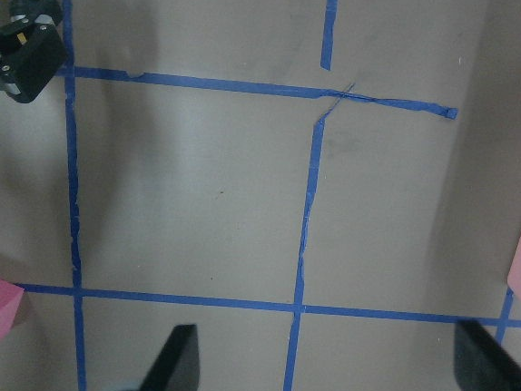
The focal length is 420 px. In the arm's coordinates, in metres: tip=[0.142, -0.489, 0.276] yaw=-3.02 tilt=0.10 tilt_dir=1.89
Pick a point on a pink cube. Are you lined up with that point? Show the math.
Pink cube: pixel (11, 294)
Going straight down, the gripper lands at: (300, 181)
Offset right in the image ≈ -0.307 m
Offset up in the image ≈ -0.110 m
Image right, in the arm's axes = (cos(yaw), sin(yaw)) = (cos(-3.02), sin(-3.02)) = (-0.993, -0.121)
Image up, in the arm's axes = (-sin(yaw), cos(yaw)) = (0.121, -0.993)
Move = offset right · image right + offset up · image up = -0.307 · (-0.993, -0.121) + (-0.110) · (0.121, -0.993) = (0.292, 0.146) m
Target = tip + move = (0.142, -0.489) + (0.292, 0.146) = (0.434, -0.343) m
Distance to move = √(0.292² + 0.146²) = 0.326 m
Lined up (within 0.02 m)? 0.326 ≥ 0.02, so no
